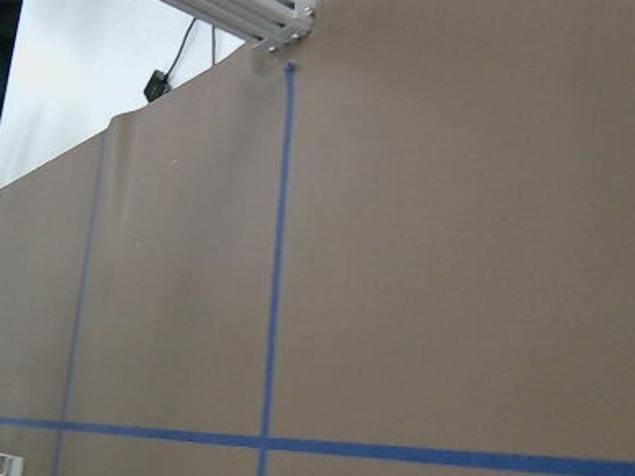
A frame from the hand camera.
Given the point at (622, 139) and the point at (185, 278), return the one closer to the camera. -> point at (622, 139)
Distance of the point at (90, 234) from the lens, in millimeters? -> 976
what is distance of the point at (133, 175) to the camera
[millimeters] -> 922
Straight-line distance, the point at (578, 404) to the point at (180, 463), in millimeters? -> 406
